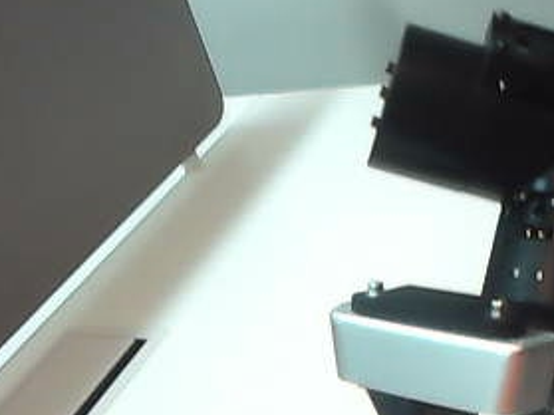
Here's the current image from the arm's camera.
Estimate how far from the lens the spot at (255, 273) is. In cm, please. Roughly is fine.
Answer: 91 cm
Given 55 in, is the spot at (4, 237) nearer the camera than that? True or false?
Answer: true
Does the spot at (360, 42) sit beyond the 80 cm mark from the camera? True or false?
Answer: true
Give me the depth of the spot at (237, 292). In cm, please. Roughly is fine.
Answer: 89 cm
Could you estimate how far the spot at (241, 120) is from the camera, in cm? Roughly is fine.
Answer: 125 cm
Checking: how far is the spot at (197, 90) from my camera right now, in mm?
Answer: 1157 mm
